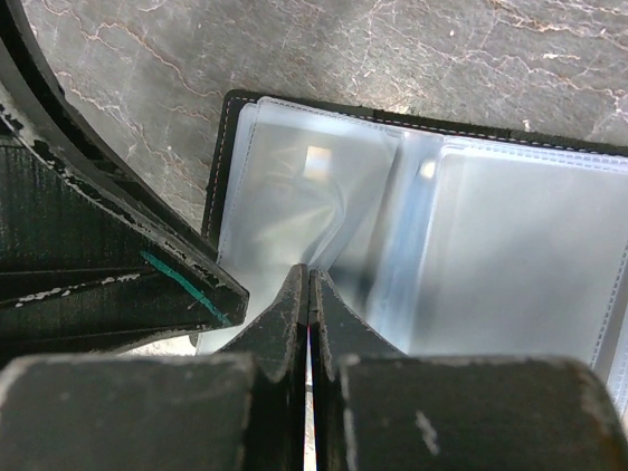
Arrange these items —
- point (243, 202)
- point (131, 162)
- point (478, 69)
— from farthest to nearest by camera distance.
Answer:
point (131, 162) > point (243, 202) > point (478, 69)

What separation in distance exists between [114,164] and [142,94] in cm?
7.1

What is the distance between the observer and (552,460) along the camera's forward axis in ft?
0.100

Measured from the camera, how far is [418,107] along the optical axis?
5.56 inches

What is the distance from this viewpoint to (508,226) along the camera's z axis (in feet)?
0.412

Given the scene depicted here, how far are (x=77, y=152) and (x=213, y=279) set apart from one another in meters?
0.052

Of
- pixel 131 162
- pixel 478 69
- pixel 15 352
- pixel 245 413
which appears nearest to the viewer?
pixel 245 413

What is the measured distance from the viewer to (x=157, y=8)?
0.176 m

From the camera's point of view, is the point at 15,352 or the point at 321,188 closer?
the point at 15,352

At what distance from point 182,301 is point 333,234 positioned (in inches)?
2.08

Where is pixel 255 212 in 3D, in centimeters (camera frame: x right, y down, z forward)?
(-2.1, -0.8, 15.7)

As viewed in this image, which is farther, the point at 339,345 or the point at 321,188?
the point at 321,188

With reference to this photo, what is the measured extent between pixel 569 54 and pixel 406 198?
0.062 m

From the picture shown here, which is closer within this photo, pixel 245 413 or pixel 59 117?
pixel 245 413

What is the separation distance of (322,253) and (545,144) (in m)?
0.077

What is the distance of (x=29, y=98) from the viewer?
0.089 metres

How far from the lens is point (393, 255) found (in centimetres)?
14.1

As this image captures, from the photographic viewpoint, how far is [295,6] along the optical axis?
0.503 feet

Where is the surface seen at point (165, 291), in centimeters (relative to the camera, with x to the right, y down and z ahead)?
(-4.3, 1.6, 12.7)

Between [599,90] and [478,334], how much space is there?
0.078 metres

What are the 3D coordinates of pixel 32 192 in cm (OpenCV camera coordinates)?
(-6.5, -1.0, 10.0)

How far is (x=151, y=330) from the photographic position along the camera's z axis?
5.15 inches

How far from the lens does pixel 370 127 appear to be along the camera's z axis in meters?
0.143
